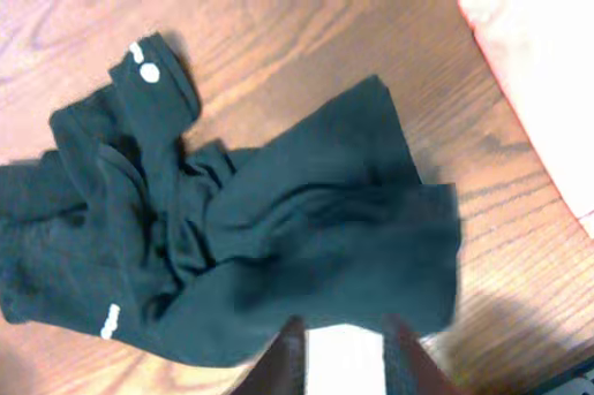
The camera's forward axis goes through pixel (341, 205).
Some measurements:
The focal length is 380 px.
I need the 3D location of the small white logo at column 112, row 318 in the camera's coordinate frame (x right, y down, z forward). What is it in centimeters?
(-24.0, 11.8, 38.9)
